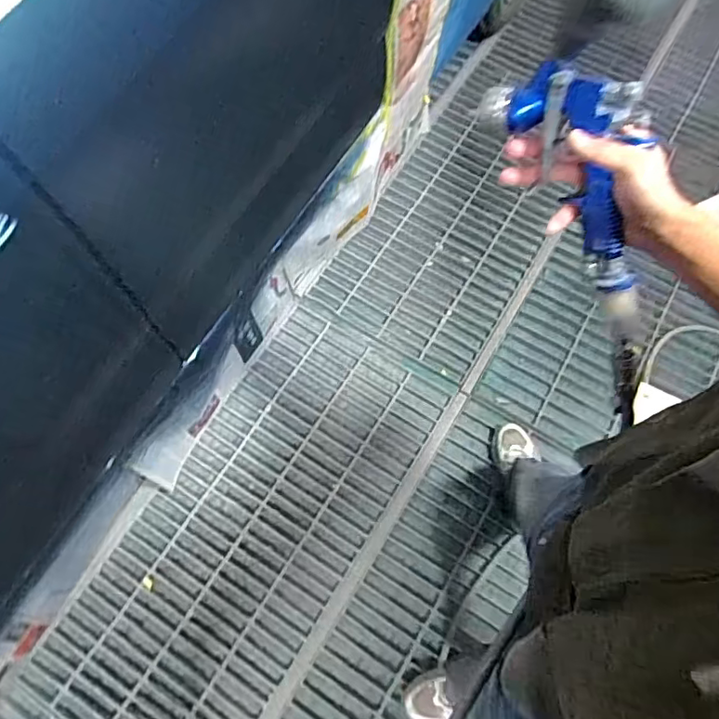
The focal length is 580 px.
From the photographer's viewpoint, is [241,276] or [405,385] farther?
[405,385]

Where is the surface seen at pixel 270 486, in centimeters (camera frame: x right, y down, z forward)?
(-22.8, 32.6, 148.2)

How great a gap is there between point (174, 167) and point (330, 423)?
2.413 ft

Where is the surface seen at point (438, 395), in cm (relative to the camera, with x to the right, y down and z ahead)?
(21.8, 9.8, 158.3)

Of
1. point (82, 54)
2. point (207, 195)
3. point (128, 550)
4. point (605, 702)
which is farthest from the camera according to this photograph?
point (128, 550)

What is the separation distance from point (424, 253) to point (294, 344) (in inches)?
19.39

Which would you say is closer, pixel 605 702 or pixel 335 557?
pixel 605 702

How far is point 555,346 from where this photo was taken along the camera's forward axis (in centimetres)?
165.4

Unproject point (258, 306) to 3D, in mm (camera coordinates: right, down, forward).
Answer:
(-257, -136, 1468)

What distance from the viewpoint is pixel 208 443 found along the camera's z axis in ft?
5.012

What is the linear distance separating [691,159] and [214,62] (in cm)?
160.2

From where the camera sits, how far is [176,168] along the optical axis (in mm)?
1147

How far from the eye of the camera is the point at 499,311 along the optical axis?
5.522ft

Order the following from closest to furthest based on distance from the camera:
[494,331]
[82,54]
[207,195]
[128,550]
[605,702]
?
[605,702]
[82,54]
[207,195]
[128,550]
[494,331]

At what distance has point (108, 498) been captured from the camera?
3.946 feet

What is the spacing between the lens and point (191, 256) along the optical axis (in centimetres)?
119.9

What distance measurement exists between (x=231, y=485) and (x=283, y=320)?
47.1 cm

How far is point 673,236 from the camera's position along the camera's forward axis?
1.566 ft

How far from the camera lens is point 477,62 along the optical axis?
2.076 meters

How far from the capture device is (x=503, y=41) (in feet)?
7.040

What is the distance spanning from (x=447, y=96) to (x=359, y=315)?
951mm

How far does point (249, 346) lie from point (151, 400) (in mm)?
390

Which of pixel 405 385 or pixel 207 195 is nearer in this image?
pixel 207 195
